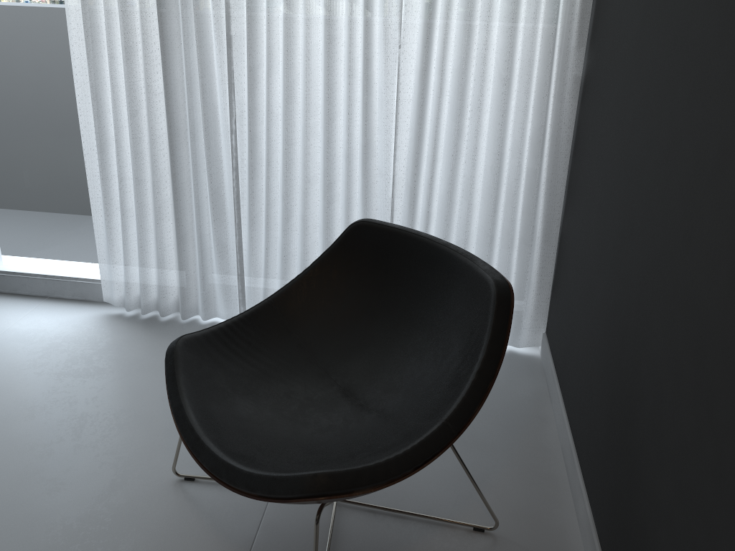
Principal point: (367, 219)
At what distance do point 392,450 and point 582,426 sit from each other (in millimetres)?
685

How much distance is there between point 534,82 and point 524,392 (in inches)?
43.3

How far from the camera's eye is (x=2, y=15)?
247 centimetres

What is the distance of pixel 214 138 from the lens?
7.87ft

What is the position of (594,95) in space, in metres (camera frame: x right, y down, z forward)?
(0.70, -0.38, 1.97)

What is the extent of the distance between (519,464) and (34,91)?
2294 millimetres

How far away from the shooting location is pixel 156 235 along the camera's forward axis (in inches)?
101

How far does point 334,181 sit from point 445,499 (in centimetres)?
116

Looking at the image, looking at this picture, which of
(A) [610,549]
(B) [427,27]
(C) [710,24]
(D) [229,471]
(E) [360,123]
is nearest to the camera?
(C) [710,24]

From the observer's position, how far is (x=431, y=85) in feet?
7.39

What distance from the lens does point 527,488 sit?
1847mm

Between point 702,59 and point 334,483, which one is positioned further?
point 334,483

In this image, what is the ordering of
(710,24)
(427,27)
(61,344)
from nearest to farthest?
(710,24)
(427,27)
(61,344)

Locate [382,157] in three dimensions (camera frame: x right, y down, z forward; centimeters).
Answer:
(5, -23, 234)

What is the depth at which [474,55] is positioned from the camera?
2.19 meters

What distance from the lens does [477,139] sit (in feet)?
7.39

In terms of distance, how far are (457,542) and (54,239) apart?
2111 millimetres

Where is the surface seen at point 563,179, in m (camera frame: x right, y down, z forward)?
(0.70, -0.14, 2.27)

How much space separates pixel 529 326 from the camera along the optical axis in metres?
2.50

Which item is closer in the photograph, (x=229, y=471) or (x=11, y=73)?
(x=229, y=471)

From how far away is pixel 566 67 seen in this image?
2.13 m

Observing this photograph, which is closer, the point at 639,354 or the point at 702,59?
the point at 702,59

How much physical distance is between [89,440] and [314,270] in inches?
34.8
